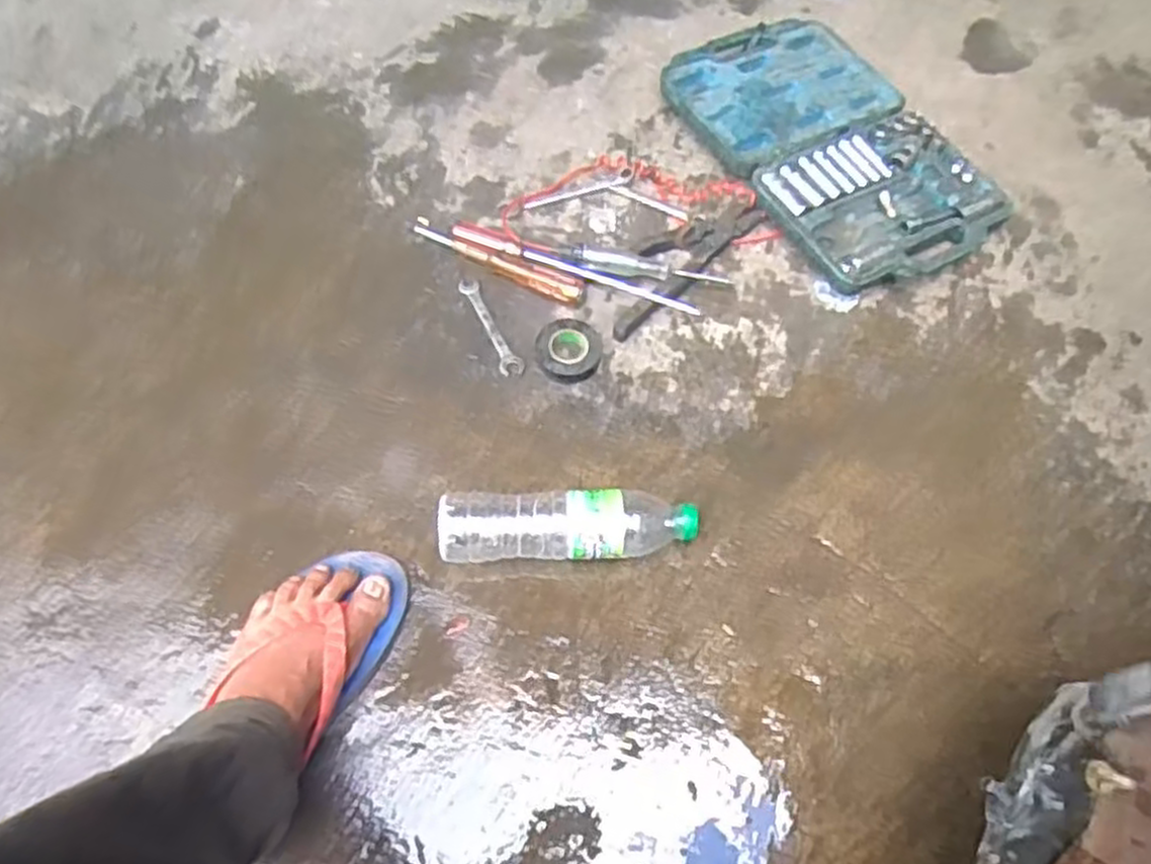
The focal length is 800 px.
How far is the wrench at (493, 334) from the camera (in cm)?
80.6
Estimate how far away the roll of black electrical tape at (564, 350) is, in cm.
78.7
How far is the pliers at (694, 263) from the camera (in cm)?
84.7
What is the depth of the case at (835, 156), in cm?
90.2
